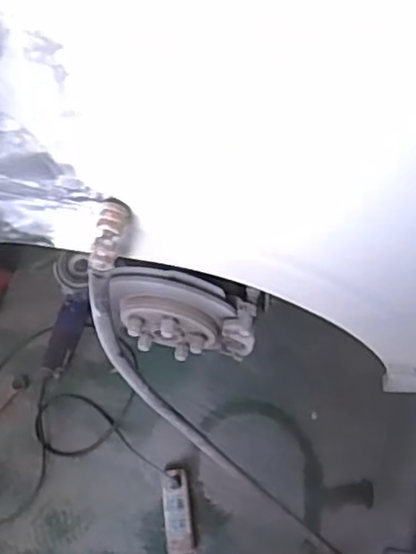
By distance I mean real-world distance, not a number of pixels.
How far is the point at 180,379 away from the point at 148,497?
268 millimetres

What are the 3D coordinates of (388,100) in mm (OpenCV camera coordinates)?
(291, -277, 1057)

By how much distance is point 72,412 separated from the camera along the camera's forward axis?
1440 mm

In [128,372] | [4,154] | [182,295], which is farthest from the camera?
[182,295]

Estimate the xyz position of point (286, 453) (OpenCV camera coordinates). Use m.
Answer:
(0.169, 0.381, 1.351)

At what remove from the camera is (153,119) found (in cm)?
115.8

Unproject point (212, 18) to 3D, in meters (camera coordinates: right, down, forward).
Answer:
(0.013, -0.394, 1.085)

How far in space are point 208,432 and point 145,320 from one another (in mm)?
415

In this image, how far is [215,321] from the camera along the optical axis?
3.651ft

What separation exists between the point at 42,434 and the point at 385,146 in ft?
3.027

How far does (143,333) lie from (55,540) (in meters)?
0.526

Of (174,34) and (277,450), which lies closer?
(174,34)

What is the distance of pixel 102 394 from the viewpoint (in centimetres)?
145.3

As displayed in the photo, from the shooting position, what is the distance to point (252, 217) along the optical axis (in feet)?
4.111

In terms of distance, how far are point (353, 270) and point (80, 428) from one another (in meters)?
0.684

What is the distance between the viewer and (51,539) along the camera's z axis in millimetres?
1339

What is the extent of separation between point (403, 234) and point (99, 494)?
2.727 ft

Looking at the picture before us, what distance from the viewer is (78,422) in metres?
1.431

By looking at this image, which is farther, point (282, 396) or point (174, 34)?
point (282, 396)

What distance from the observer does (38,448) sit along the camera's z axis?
1.414 meters

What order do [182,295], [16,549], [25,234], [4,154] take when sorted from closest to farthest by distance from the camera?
[4,154], [25,234], [182,295], [16,549]

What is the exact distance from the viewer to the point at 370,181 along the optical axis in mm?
1173

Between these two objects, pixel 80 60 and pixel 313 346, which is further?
pixel 313 346
